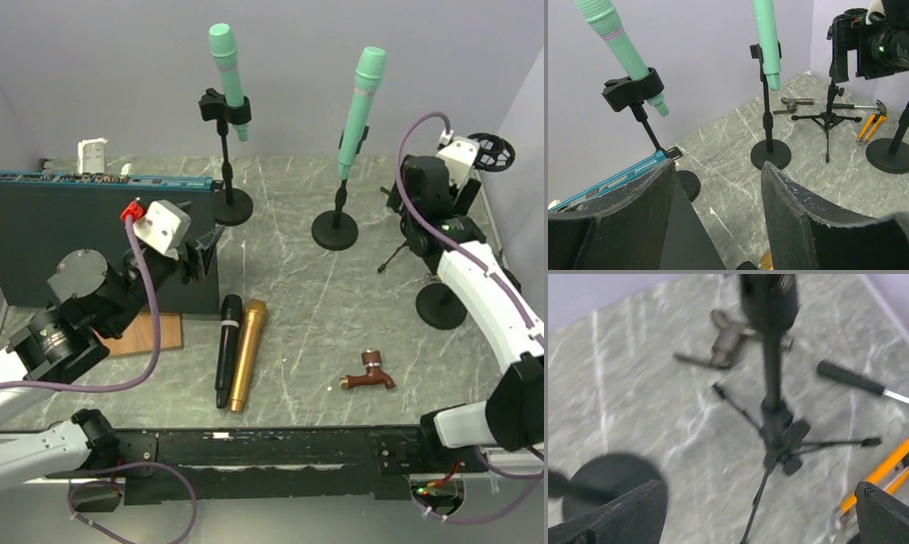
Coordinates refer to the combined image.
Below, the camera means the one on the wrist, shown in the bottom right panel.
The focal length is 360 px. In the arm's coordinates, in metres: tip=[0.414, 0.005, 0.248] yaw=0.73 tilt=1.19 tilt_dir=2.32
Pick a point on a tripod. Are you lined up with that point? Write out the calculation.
Tripod: pixel (777, 425)
Going straight down, the gripper lands at: (778, 534)
Offset right in the image ≈ 0.005 m
Offset up in the image ≈ 0.061 m
Image right, in the arm's axes = (cos(yaw), sin(yaw)) = (cos(0.73), sin(0.73)) = (0.745, 0.667)
Image up, in the arm's axes = (-sin(yaw), cos(yaw)) = (-0.667, 0.745)
Move = offset right · image right + offset up · image up = 0.005 · (0.745, 0.667) + 0.061 · (-0.667, 0.745) = (-0.037, 0.049) m
Target = tip + move = (0.414, 0.005) + (-0.037, 0.049) = (0.377, 0.054) m
Length of the move = √((-0.037)² + 0.049²) = 0.061 m
Lined up (within 0.02 m)? 0.061 ≥ 0.02, so no
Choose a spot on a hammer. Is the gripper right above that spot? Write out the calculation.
Hammer: pixel (891, 396)
Going straight down, the gripper lands at: (778, 534)
Offset right in the image ≈ 0.130 m
Offset up in the image ≈ 0.151 m
Image right, in the arm's axes = (cos(yaw), sin(yaw)) = (cos(0.73), sin(0.73)) = (0.745, 0.667)
Image up, in the arm's axes = (-sin(yaw), cos(yaw)) = (-0.667, 0.745)
Move = offset right · image right + offset up · image up = 0.130 · (0.745, 0.667) + 0.151 · (-0.667, 0.745) = (-0.004, 0.199) m
Target = tip + move = (0.414, 0.005) + (-0.004, 0.199) = (0.410, 0.204) m
Length of the move = √((-0.004)² + 0.199²) = 0.199 m
Lined up (within 0.02 m)? 0.199 ≥ 0.02, so no
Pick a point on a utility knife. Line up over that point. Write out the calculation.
Utility knife: pixel (887, 479)
Going straight down, the gripper lands at: (778, 534)
Offset right in the image ≈ 0.115 m
Offset up in the image ≈ 0.055 m
Image right, in the arm's axes = (cos(yaw), sin(yaw)) = (cos(0.73), sin(0.73)) = (0.745, 0.667)
Image up, in the arm's axes = (-sin(yaw), cos(yaw)) = (-0.667, 0.745)
Move = offset right · image right + offset up · image up = 0.115 · (0.745, 0.667) + 0.055 · (-0.667, 0.745) = (0.049, 0.118) m
Target = tip + move = (0.414, 0.005) + (0.049, 0.118) = (0.463, 0.123) m
Length of the move = √(0.049² + 0.118²) = 0.128 m
Lined up before the move (within 0.02 m)? 0.128 ≥ 0.02, so no
